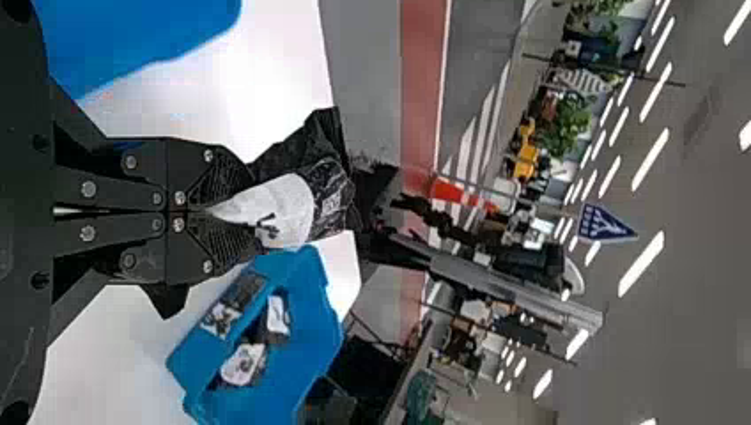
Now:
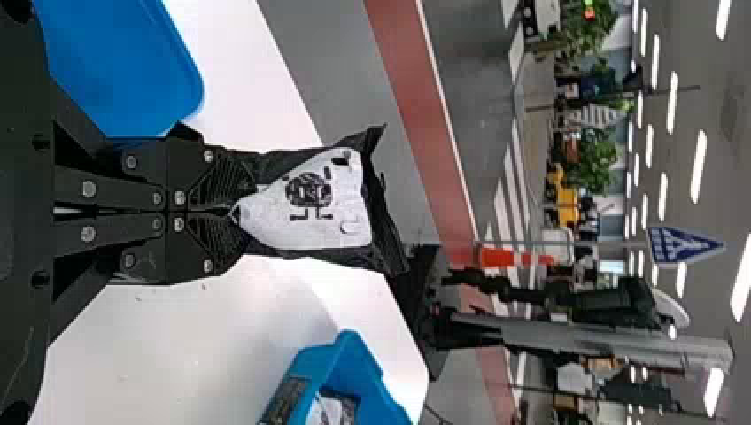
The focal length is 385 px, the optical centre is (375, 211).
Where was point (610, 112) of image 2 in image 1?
[598, 82]
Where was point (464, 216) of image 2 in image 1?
[430, 144]
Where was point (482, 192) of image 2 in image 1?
[454, 125]
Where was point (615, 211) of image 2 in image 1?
[565, 177]
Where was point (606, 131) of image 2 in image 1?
[587, 100]
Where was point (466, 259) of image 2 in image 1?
[419, 185]
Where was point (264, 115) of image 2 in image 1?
[280, 24]
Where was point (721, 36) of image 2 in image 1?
[727, 42]
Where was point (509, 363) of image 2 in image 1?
[426, 285]
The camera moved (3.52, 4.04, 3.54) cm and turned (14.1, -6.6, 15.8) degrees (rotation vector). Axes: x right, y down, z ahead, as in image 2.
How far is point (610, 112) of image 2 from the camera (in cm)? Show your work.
Same point in image 1: (598, 82)
Lens distortion: small
With the camera's turn undone = (598, 82) rotated by (-14.1, 6.6, -15.8) degrees = (611, 114)
Shift in y = 114 - 112 = 2 px, too small to triangulate
Depth by eye ≈ 1016.8 cm
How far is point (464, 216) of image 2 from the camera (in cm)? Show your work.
Same point in image 1: (430, 144)
Lens distortion: small
With the camera's turn undone = (430, 144) rotated by (-14.1, 6.6, -15.8) degrees = (467, 219)
Shift in x = 467 - 464 = 3 px, too small to triangulate
Depth by eye ≈ 376.5 cm
